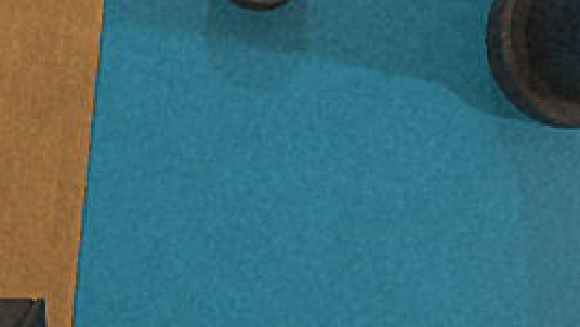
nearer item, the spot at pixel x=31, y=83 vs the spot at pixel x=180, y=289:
the spot at pixel x=180, y=289
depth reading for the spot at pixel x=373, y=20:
34.8 cm
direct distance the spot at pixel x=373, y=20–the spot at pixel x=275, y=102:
6.5 cm
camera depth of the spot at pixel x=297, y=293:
34.2 cm
